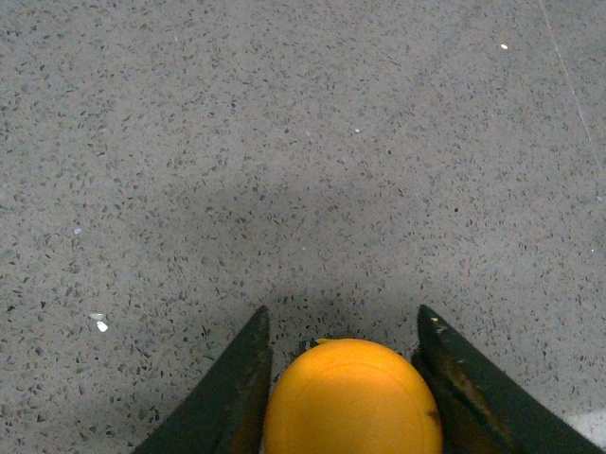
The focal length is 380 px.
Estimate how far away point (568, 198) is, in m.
0.213
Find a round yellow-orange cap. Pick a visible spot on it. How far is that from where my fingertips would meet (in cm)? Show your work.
Where the fingertips would meet: pixel (335, 312), depth ≈ 10.2 cm
Round yellow-orange cap: pixel (350, 397), depth ≈ 7.7 cm
Forward = object depth − fingertip depth = 7.7 − 10.2 = -2.5 cm
Right of the fingertips ≈ 0.1 cm
Down from the fingertips ≈ 1.2 cm
Total distance = √(forward² + right² + down²) = √((-2.5)² + 0.1² + 1.2²) = 2.8 cm
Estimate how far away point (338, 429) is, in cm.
7.5
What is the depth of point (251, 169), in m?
0.178
